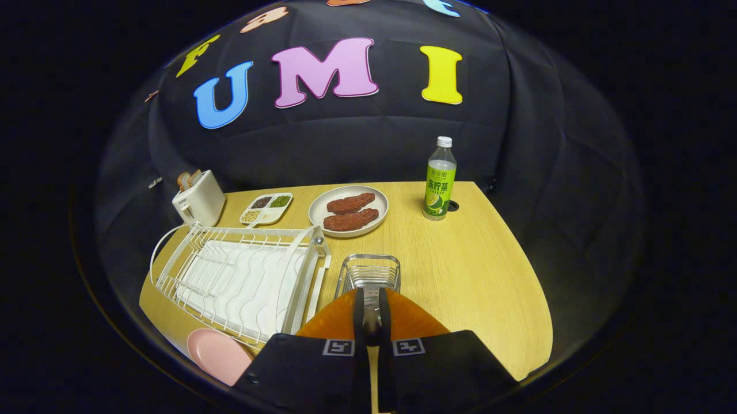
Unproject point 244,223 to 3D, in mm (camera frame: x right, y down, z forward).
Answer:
(-379, 32, 466)

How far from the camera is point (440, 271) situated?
305mm

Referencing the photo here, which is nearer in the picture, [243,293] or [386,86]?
[243,293]

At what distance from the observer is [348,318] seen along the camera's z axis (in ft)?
0.30

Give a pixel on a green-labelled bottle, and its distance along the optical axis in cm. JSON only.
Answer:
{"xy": [440, 179], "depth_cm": 36.8}

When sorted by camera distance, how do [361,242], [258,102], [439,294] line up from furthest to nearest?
[258,102]
[361,242]
[439,294]

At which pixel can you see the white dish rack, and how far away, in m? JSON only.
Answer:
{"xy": [242, 282], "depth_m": 0.292}

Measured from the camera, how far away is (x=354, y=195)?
54.9cm

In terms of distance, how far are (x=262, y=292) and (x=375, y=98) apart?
0.69 meters

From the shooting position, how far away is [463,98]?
1.668 feet

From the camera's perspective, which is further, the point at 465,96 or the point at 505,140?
the point at 505,140

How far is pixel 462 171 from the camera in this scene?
727 mm

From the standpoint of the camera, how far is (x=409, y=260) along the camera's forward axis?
33.7cm

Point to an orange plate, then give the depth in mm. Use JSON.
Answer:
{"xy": [416, 320], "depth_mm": 87}

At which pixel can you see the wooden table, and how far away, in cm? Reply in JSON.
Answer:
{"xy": [478, 276], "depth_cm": 27.7}

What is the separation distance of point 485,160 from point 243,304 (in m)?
0.97

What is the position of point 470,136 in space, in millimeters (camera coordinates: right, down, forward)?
(391, -358, 620)

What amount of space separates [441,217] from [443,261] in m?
0.13

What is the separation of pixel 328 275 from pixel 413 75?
0.71 meters

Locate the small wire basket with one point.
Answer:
(368, 269)

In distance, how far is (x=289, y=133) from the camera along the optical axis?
580 millimetres

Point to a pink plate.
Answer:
[215,353]

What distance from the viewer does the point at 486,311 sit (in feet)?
0.71
